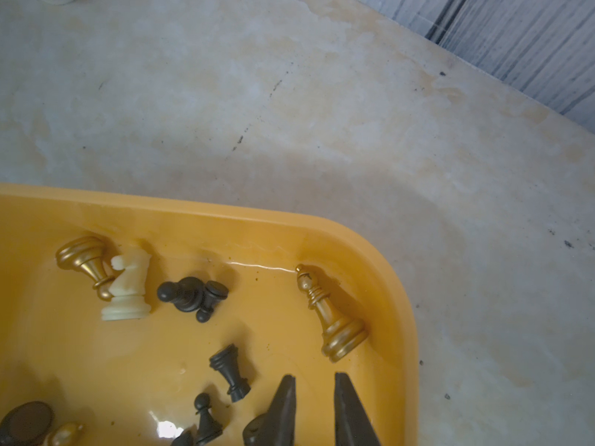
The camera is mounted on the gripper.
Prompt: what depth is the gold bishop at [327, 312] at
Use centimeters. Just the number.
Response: 15.1

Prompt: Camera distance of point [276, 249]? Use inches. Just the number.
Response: 5.8

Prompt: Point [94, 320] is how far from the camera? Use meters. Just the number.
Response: 0.176

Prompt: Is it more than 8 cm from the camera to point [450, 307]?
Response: yes

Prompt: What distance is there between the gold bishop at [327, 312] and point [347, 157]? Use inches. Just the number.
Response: 4.2

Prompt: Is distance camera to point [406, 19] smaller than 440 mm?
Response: yes

